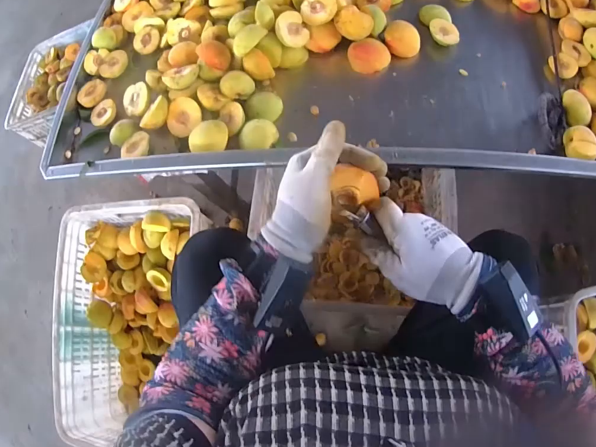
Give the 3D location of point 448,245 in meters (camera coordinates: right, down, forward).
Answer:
(0.143, 0.020, 0.328)

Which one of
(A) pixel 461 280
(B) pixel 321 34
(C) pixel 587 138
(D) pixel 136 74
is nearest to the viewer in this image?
(A) pixel 461 280

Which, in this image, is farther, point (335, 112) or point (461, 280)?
point (335, 112)

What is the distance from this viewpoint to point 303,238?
34.2 cm

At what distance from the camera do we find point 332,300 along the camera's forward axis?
741mm

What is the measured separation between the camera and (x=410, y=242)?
1.066 ft

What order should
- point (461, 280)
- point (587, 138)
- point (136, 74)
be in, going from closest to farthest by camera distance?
point (461, 280) → point (587, 138) → point (136, 74)

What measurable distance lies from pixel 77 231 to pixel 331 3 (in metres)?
0.70

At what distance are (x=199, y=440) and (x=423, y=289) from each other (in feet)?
0.77

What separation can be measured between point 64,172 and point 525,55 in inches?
32.80

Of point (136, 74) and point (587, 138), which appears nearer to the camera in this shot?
point (587, 138)

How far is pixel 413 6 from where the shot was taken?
0.62 meters

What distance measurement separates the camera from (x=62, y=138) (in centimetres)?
56.9

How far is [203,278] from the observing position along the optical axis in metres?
0.46

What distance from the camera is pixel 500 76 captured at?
1.645 feet

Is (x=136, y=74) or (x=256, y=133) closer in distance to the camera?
(x=256, y=133)

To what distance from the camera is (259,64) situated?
520 mm

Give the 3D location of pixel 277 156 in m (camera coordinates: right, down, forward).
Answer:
(-0.026, -0.087, 0.470)

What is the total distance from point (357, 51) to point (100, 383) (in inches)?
35.67

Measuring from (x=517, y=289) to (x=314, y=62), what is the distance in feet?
1.58

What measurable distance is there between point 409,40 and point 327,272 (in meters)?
0.47

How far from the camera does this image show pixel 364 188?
358mm

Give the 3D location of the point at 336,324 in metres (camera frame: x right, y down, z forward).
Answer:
(0.091, 0.237, 0.834)
